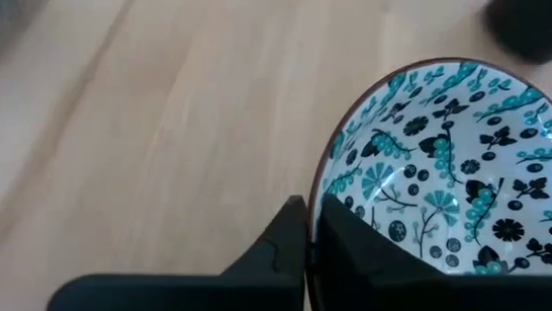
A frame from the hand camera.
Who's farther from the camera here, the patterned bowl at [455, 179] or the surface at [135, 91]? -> the surface at [135, 91]
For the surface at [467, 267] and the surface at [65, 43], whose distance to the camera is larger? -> the surface at [65, 43]
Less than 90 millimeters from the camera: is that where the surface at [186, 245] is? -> no
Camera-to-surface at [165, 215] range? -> ~176 millimeters
